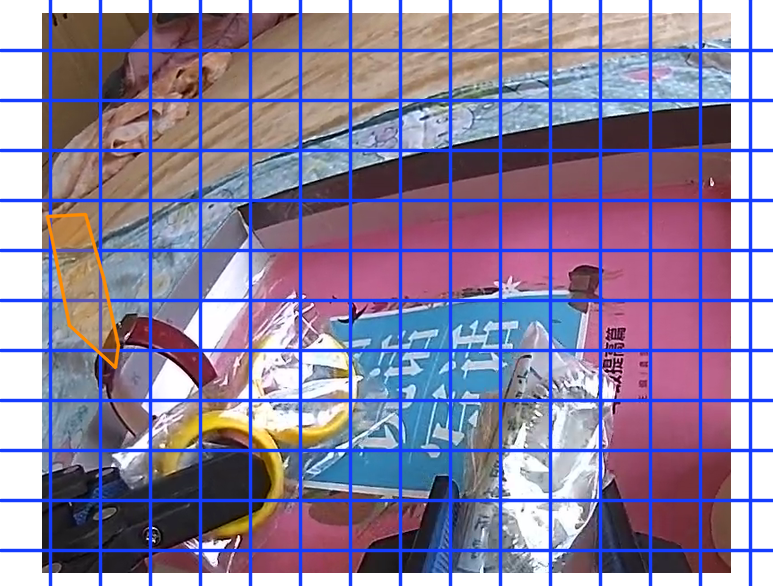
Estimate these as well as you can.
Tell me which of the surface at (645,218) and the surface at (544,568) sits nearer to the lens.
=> the surface at (544,568)
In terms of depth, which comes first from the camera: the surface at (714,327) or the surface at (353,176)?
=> the surface at (714,327)
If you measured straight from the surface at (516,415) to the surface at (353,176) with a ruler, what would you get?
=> 7.5 inches
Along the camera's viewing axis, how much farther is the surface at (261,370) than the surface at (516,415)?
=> 1.9 inches
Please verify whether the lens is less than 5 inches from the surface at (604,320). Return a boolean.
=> false
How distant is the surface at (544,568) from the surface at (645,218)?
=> 6.2 inches
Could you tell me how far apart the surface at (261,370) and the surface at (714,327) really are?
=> 5.5 inches
